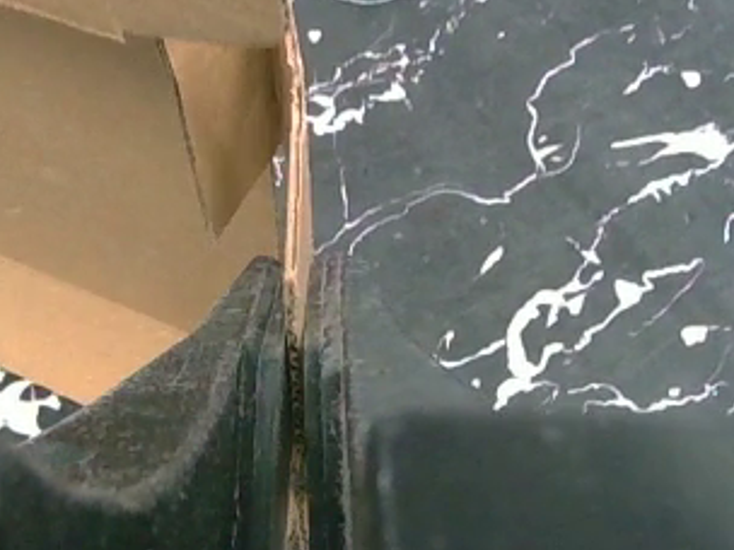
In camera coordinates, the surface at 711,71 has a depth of 12.1 in.
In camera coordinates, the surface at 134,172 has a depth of 8.0 in.
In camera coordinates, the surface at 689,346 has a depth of 10.5 in.
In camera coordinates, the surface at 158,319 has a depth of 10.2 in.
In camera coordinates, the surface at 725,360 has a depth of 10.4 in.
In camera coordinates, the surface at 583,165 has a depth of 11.5 in.
